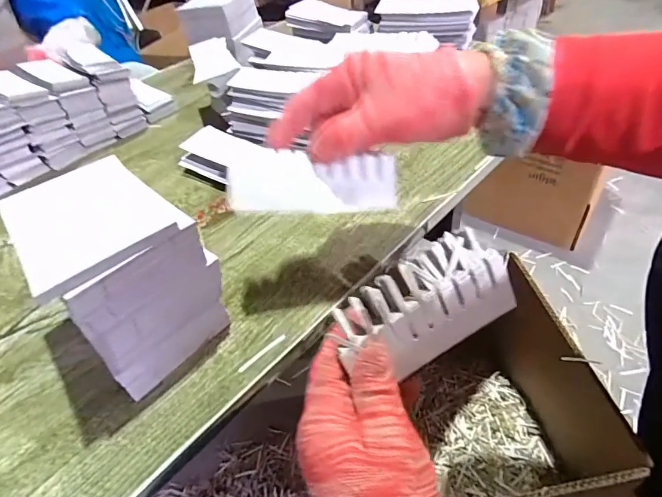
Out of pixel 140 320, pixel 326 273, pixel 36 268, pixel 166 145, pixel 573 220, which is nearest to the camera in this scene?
pixel 36 268

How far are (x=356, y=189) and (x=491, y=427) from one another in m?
0.465

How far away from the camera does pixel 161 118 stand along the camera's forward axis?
23.15 inches

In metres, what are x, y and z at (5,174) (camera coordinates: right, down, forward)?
(-0.375, -0.085, 0.484)

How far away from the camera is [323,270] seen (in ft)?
1.155

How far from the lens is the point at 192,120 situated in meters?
0.590

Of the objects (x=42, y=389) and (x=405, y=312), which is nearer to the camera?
(x=405, y=312)

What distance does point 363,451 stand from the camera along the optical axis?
21.1 cm

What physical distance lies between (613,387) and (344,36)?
0.737 m

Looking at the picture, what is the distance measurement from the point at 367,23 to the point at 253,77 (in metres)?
0.173

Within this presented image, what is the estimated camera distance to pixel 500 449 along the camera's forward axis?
56.9cm

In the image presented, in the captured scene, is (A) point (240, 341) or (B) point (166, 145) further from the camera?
(B) point (166, 145)

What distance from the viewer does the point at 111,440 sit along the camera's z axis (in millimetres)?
269

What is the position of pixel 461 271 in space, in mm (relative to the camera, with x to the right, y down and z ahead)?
(79, 14, 248)

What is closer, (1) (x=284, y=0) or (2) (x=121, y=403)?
(2) (x=121, y=403)

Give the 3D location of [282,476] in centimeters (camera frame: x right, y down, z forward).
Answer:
(-7.7, 36.4, 68.1)

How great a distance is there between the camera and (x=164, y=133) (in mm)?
561

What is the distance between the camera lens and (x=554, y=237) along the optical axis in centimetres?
112.6

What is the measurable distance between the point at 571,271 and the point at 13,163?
1.013 metres

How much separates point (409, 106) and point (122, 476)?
28.1 centimetres

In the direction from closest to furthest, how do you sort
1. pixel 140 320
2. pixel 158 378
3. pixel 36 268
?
pixel 36 268, pixel 140 320, pixel 158 378

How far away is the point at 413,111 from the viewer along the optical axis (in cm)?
25.7

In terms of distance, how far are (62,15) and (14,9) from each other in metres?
0.080
